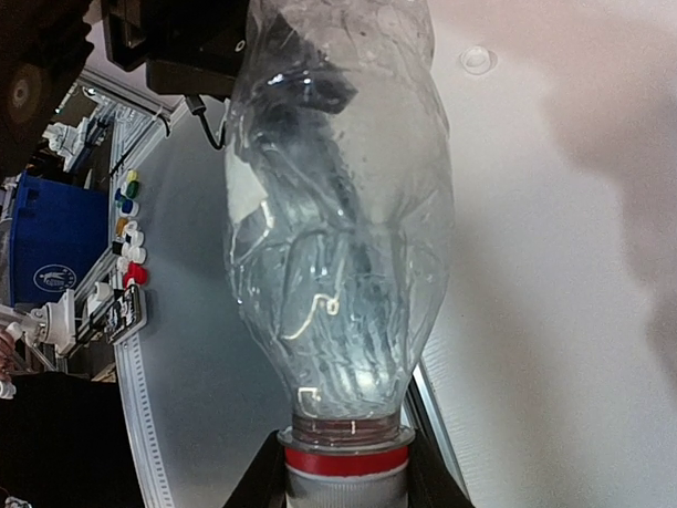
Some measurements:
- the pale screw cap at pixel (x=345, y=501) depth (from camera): 2.7 inches
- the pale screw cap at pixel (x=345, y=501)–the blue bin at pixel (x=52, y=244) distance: 48.0 inches
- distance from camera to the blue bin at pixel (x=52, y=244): 36.2 inches
